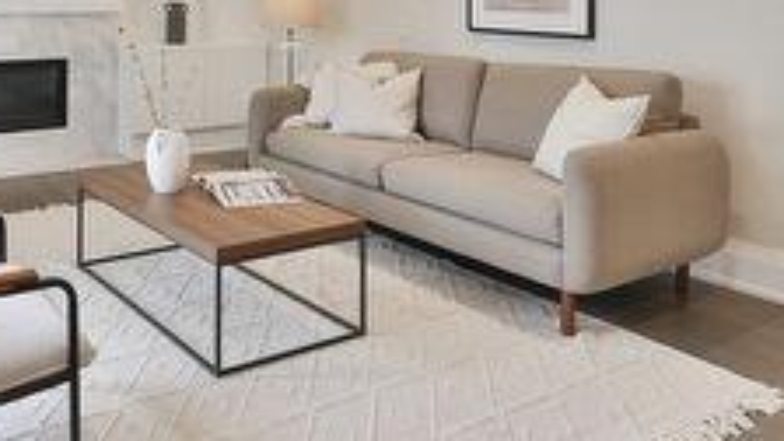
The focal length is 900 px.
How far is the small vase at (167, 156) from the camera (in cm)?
348.8
